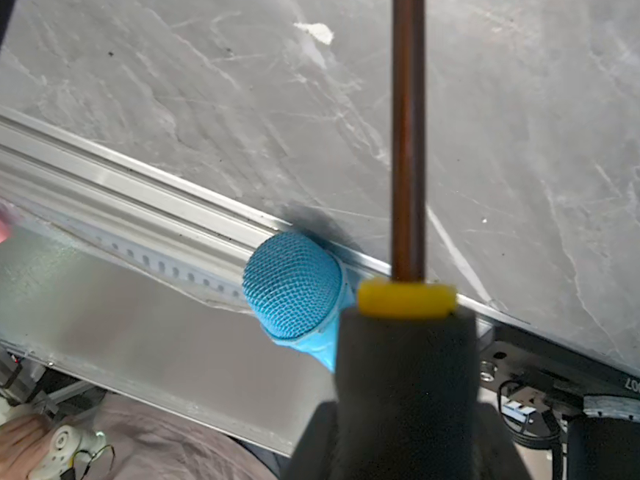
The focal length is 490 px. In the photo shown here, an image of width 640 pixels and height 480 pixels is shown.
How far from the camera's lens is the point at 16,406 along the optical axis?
93.9 centimetres

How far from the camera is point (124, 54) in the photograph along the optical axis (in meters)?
0.207

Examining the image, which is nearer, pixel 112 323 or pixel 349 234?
pixel 349 234

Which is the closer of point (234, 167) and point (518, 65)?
point (518, 65)

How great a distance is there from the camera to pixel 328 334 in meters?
0.265

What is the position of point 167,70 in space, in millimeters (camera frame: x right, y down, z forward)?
(-60, -65, 206)

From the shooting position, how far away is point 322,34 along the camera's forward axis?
0.162 m

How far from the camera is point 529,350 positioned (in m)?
0.288

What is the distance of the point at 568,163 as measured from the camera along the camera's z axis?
167mm

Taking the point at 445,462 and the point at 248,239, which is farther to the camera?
the point at 248,239

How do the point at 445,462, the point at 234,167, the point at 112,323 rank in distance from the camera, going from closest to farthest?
1. the point at 445,462
2. the point at 234,167
3. the point at 112,323

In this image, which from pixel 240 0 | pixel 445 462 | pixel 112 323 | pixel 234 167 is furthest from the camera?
pixel 112 323

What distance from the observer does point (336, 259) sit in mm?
269

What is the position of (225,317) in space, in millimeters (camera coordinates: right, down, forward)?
(-66, 50, 405)

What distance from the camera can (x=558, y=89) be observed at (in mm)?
144

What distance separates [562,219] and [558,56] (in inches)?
3.03

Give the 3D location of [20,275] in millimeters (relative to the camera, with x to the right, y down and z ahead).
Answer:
(-249, 21, 487)

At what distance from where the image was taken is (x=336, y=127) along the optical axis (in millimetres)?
196

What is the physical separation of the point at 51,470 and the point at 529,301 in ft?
2.952

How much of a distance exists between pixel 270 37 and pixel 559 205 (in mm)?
126

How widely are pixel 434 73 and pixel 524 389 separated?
0.222 meters

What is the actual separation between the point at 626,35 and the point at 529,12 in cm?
2.8

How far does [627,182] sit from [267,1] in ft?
0.461
